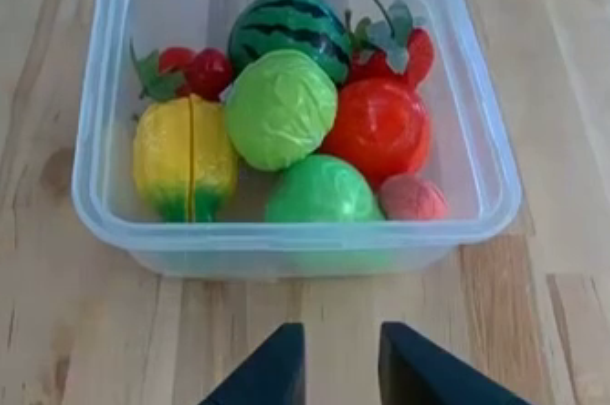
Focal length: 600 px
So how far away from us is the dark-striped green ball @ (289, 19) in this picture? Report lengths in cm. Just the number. 27.8
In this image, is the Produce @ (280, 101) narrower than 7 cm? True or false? true
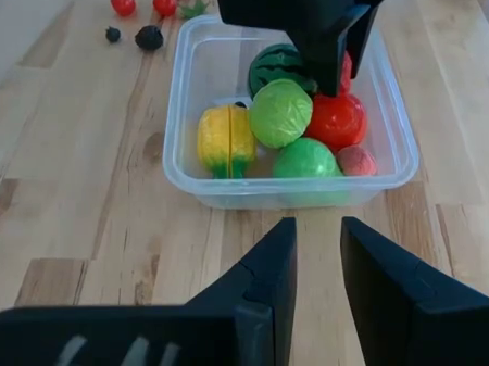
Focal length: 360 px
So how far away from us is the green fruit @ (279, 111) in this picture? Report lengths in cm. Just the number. 25.5
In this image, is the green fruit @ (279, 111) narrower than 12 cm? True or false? true
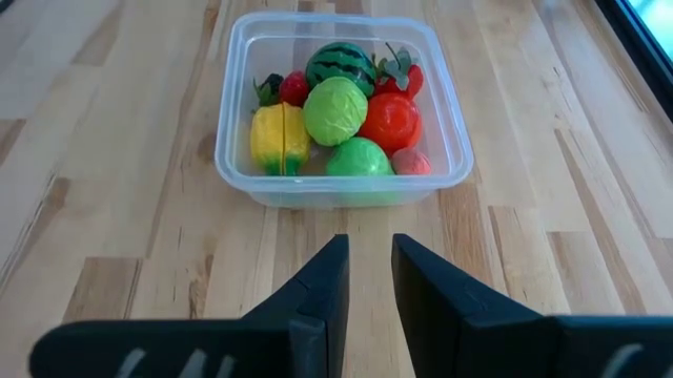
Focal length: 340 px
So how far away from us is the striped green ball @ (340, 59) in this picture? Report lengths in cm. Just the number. 27.8
